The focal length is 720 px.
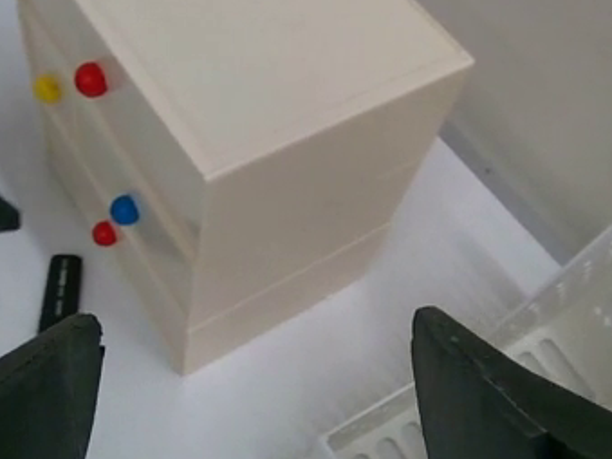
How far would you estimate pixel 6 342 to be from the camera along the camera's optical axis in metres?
0.497

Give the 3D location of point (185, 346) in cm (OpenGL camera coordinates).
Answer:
(-7.9, -7.6, -46.3)

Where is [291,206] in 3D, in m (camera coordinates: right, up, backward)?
(-0.008, 0.012, -0.386)

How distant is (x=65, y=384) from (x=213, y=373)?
40.3cm

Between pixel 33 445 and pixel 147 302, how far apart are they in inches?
16.46

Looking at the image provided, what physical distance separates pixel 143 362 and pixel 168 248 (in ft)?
0.468

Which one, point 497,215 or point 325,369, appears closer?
point 325,369

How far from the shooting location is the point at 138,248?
46.3 cm

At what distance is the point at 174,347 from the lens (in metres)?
0.497

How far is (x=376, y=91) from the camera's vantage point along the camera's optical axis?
36.0cm

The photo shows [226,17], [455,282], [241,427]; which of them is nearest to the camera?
[226,17]

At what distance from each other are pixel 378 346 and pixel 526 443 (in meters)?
0.478

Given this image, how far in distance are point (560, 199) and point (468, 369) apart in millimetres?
558

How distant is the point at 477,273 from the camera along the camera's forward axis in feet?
1.991

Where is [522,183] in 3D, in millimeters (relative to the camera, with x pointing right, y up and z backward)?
(197, 42, -659)

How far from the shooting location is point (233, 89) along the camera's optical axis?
343mm

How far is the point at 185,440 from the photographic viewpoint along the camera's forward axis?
0.486 m

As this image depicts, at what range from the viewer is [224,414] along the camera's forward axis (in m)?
0.500

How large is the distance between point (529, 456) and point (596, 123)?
53.7cm

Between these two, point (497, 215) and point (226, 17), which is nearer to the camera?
point (226, 17)

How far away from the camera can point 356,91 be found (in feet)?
1.172

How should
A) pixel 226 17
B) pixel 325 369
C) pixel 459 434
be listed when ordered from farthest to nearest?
pixel 325 369 → pixel 226 17 → pixel 459 434
